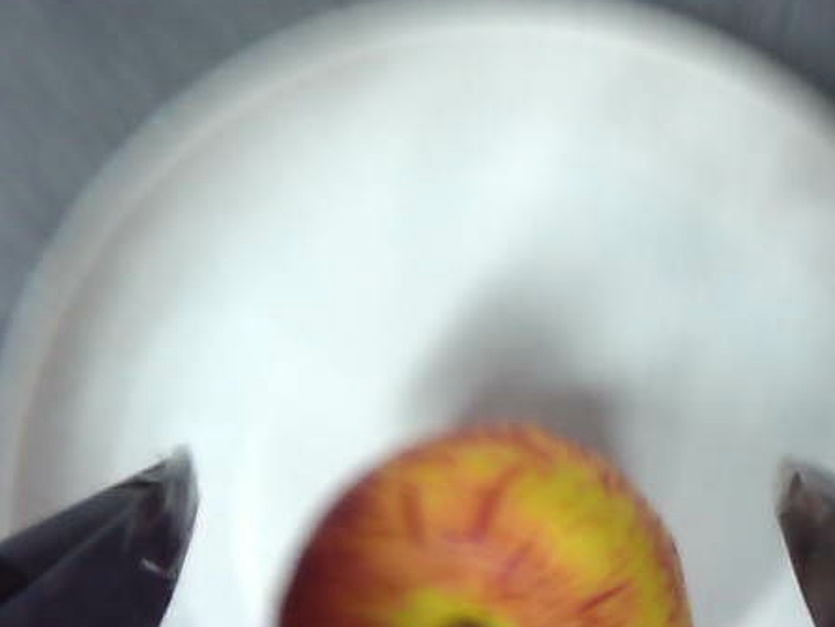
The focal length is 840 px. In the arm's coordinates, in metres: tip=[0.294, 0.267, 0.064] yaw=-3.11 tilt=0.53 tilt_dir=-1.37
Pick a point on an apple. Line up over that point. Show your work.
Apple: at (487, 609)
Spot straight below the gripper: (491, 478)
Gap right in the picture: about 0.000 m
Gap up in the picture: about -0.017 m
Picture right, in the arm's axes = (cos(yaw), sin(yaw)) = (cos(-3.11), sin(-3.11)) = (-1.000, -0.032)
Picture up, in the arm's axes = (-sin(yaw), cos(yaw)) = (0.032, -1.000)
Move = gap right * picture right + gap up * picture up = 0.000 * (-1.000, -0.032) + (-0.017) * (0.032, -1.000) = (-0.001, 0.017) m
Goal = tip + move = (0.294, 0.267) + (-0.001, 0.017) = (0.293, 0.284) m
Distance to move = sqrt((-0.001)^2 + 0.017^2) = 0.017 m
Lined up already (within 0.02 m)? 0.017 < 0.02, so yes
